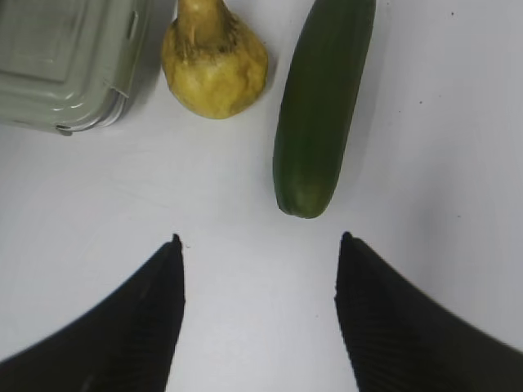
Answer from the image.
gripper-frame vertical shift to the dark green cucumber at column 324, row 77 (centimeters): 3 up
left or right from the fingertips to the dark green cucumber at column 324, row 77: right
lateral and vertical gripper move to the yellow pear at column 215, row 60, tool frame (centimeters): 2 left, then 4 up
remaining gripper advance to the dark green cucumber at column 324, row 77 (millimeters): 153
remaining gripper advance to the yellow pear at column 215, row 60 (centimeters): 14
